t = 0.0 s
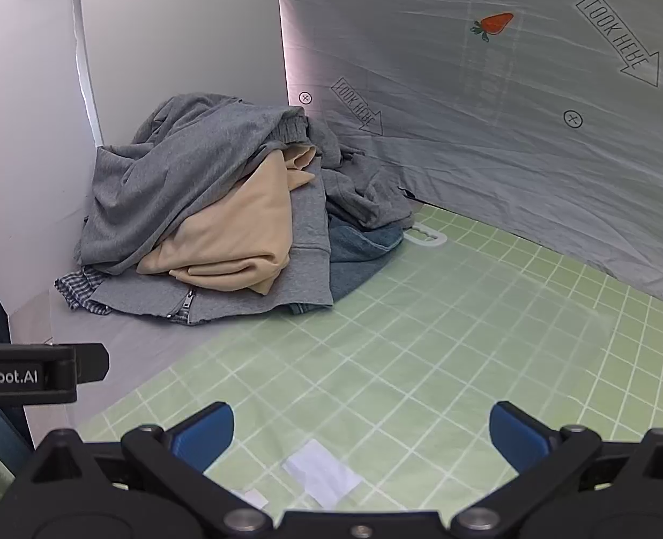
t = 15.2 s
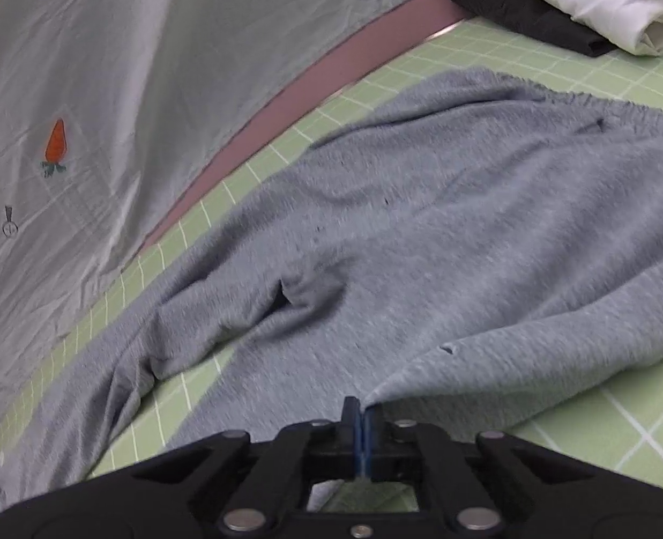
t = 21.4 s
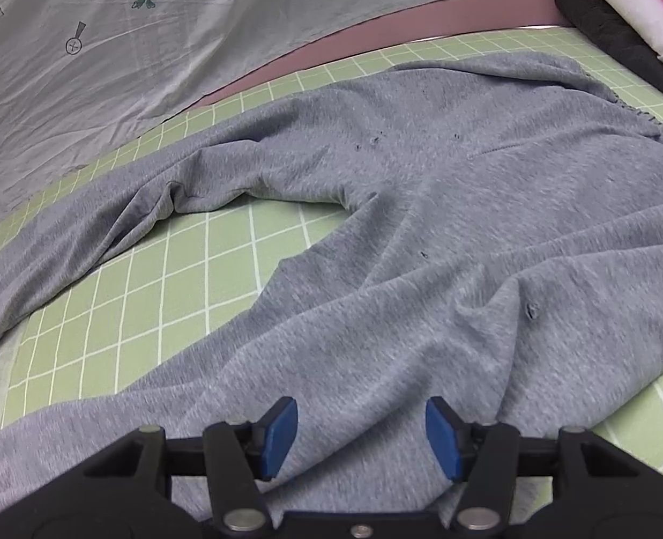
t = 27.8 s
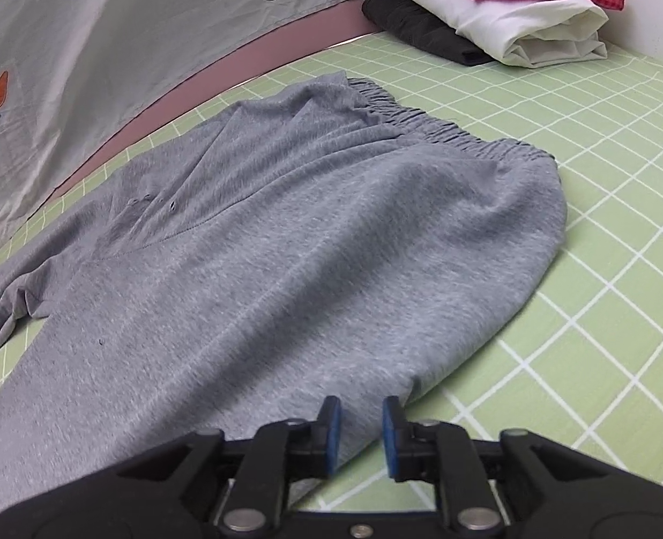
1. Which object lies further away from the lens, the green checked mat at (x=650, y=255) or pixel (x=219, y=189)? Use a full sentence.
In terms of distance to the camera, between the green checked mat at (x=650, y=255) and pixel (x=219, y=189) the larger belongs to pixel (x=219, y=189).
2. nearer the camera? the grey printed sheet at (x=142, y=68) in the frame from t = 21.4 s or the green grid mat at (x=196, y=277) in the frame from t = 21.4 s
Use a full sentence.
Of the grey printed sheet at (x=142, y=68) in the frame from t = 21.4 s and the green grid mat at (x=196, y=277) in the frame from t = 21.4 s, the lower depth value goes to the green grid mat.
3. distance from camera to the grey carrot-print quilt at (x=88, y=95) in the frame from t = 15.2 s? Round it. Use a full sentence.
The grey carrot-print quilt at (x=88, y=95) in the frame from t = 15.2 s appears at a camera distance of 39 centimeters.
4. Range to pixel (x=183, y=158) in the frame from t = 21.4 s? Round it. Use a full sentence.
From the lens, pixel (x=183, y=158) in the frame from t = 21.4 s is about 36 centimeters away.
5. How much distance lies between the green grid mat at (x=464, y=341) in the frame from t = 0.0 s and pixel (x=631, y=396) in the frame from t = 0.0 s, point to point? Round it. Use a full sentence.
The green grid mat at (x=464, y=341) in the frame from t = 0.0 s and pixel (x=631, y=396) in the frame from t = 0.0 s sit about 20 centimeters from each other.
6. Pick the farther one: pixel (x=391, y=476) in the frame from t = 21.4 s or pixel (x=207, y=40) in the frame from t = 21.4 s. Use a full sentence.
Between pixel (x=391, y=476) in the frame from t = 21.4 s and pixel (x=207, y=40) in the frame from t = 21.4 s, the more distant from the lens is pixel (x=207, y=40) in the frame from t = 21.4 s.
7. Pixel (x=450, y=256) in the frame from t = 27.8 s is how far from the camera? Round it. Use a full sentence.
Pixel (x=450, y=256) in the frame from t = 27.8 s sits 21 centimeters from the camera.
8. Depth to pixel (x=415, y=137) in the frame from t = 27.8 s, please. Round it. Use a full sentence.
The photo places pixel (x=415, y=137) in the frame from t = 27.8 s at a depth of 31 centimeters.
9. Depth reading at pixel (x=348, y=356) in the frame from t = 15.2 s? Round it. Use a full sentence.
Seen from the camera, pixel (x=348, y=356) in the frame from t = 15.2 s lies at a depth of 23 centimeters.
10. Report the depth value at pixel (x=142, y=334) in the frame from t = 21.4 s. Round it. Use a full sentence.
Relative to the camera, pixel (x=142, y=334) in the frame from t = 21.4 s sits at a depth of 26 centimeters.
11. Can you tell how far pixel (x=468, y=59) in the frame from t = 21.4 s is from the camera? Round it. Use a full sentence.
Pixel (x=468, y=59) in the frame from t = 21.4 s has a depth from the camera of 38 centimeters.
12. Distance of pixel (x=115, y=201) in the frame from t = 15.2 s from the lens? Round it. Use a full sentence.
The estimated depth of pixel (x=115, y=201) in the frame from t = 15.2 s from the camera is 48 centimeters.
